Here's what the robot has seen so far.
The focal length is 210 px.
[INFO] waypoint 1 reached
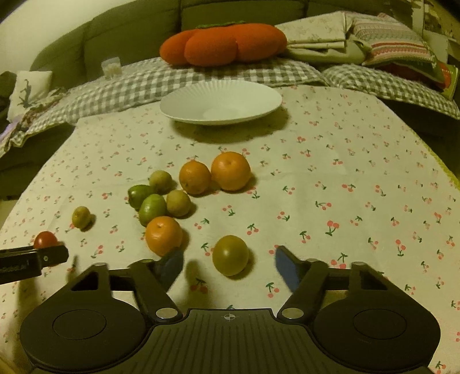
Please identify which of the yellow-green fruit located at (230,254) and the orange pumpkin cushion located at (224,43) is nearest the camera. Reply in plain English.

Going with the yellow-green fruit.

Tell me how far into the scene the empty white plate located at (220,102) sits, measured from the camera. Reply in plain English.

It's 39.3 cm away.

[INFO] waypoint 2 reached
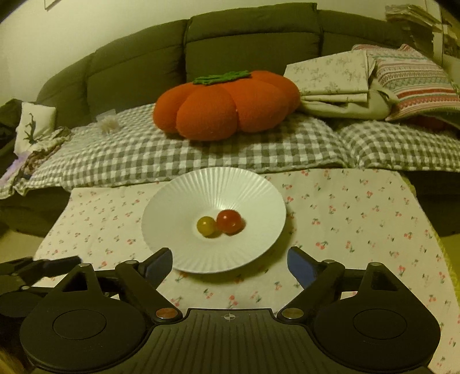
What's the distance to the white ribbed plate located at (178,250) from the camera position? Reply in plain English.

Looks like 27.7 cm.

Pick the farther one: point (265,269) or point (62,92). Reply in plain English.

Point (62,92) is deeper.

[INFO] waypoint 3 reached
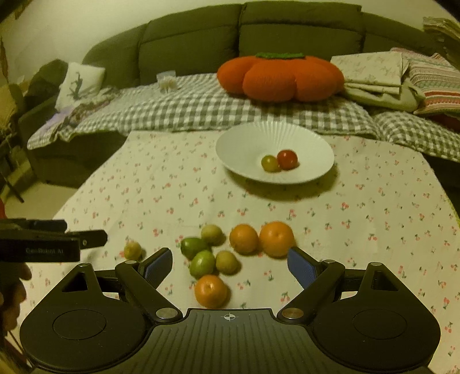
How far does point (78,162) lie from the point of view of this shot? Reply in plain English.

Approximately 77.1 cm.

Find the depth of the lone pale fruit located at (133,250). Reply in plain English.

About 25.6 cm.

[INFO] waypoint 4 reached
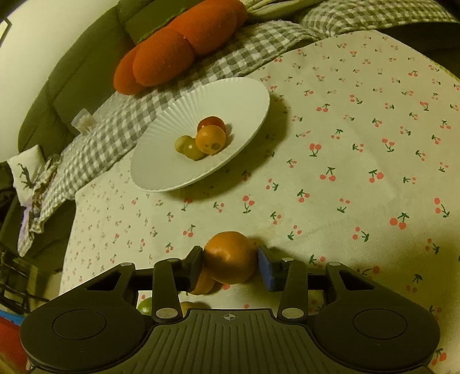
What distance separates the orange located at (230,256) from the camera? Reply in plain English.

The orange located at (230,256) sits about 12.8 cm away.

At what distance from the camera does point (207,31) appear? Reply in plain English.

Close to 30.2 cm.

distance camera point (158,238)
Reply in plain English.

24.4 cm, roughly.

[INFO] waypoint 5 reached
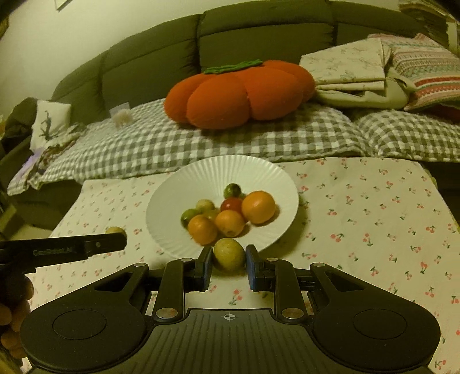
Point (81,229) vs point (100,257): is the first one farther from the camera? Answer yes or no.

yes

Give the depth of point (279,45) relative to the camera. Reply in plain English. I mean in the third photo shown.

Estimated at 76.6 cm.

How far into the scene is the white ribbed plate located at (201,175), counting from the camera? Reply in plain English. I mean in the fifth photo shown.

About 35.5 cm.

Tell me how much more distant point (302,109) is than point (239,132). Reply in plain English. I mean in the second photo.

About 7.3 cm further away.

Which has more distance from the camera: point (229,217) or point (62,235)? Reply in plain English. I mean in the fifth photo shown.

Point (62,235), it's more distant.

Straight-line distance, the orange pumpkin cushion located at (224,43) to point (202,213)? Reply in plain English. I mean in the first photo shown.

Around 41.7 cm.

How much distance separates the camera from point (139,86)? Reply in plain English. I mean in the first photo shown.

46.1 cm or so.

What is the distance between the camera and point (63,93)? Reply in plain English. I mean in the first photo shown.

Roughly 70.3 cm.

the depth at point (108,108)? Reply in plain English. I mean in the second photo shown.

That's 88.4 cm.

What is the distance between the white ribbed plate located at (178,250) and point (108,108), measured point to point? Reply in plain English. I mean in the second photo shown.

About 97.2 cm, straight-line.

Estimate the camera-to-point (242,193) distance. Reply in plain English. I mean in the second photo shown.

Close to 35.4 cm.

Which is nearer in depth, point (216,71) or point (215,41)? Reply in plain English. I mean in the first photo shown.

Should be point (215,41).

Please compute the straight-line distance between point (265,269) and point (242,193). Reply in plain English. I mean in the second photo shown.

~13.8 cm

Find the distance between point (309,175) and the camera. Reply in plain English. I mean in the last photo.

Approximately 34.0 cm.

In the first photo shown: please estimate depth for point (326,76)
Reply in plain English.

The camera is 52.1 cm from point (326,76).

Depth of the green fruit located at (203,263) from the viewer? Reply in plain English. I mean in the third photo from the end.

That's 22.7 cm.

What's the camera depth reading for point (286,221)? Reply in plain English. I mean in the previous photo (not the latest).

17.6 cm.

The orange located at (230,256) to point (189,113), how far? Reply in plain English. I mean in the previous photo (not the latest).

Roughly 26.7 cm.

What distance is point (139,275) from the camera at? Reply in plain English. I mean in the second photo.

It's about 7.9 cm away.

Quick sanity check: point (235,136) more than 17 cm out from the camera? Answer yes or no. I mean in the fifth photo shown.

yes

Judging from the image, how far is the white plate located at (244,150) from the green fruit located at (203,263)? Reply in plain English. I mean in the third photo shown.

Just about 24.5 cm.

